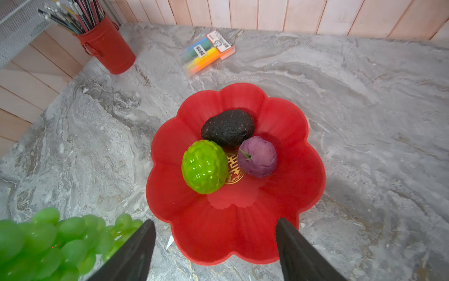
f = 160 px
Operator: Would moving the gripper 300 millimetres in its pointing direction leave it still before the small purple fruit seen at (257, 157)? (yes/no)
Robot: no
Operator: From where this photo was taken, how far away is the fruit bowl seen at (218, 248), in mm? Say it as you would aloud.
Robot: one hundred ninety-four millimetres
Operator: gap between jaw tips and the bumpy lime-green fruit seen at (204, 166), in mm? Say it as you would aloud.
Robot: one hundred twenty-two millimetres
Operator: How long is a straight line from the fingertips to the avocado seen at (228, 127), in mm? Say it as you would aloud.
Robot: one hundred seventy-two millimetres
